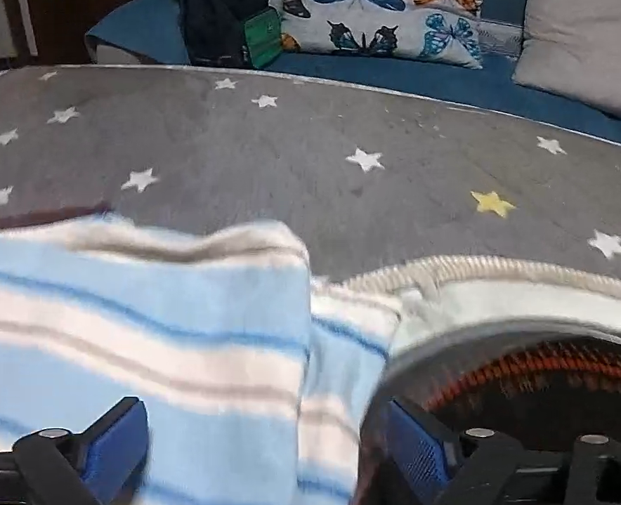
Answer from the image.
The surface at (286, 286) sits eight inches from the camera.
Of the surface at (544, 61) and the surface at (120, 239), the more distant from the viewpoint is the surface at (544, 61).
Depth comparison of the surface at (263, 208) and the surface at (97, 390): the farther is the surface at (263, 208).
